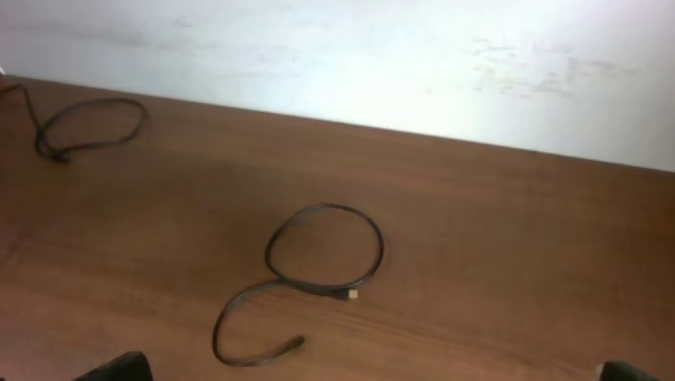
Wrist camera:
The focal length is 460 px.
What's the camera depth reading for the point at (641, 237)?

68.5 cm.

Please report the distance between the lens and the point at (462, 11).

69.0 cm.

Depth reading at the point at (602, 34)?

64.9 cm.

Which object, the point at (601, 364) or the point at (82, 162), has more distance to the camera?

The point at (82, 162).

